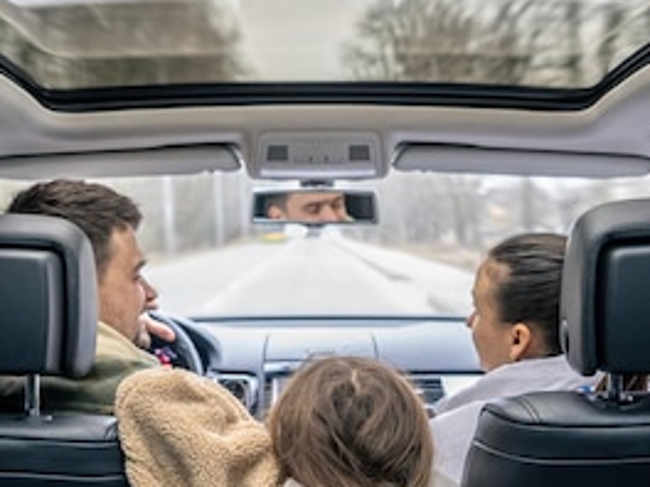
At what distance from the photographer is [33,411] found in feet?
7.51

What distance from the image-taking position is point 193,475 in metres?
1.88

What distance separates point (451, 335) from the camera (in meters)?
5.48

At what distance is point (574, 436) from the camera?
219 cm

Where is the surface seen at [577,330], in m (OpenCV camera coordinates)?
(0.57, 0.20, 2.24)

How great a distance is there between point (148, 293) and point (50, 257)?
58.9 inches

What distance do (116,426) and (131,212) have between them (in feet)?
3.32

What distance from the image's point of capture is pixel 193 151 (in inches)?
172

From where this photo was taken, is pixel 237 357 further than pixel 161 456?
Yes

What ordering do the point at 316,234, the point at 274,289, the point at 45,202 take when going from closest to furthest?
the point at 45,202 → the point at 316,234 → the point at 274,289

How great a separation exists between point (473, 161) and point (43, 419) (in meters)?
2.68

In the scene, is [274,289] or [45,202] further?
[274,289]

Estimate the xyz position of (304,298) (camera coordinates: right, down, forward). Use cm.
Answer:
(-13, 33, 597)

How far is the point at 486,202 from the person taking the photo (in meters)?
4.88

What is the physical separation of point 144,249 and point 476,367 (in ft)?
8.93

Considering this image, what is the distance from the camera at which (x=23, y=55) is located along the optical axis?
349cm

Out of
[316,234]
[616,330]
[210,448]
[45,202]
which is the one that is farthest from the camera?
[316,234]

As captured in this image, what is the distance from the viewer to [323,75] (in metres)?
3.96

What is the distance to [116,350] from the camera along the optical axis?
8.59 ft

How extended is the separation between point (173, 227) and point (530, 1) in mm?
2502

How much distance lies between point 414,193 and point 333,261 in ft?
2.79

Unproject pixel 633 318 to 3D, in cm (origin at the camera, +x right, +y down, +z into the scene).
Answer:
(68, 16, 220)

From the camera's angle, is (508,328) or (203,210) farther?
(203,210)
